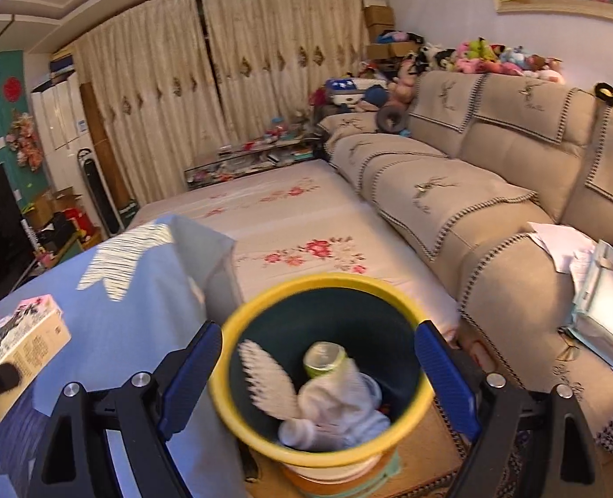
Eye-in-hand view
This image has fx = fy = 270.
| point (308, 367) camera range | 34.1 cm. |
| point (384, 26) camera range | 190.0 cm. |
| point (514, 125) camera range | 90.0 cm. |
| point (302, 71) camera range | 223.5 cm. |
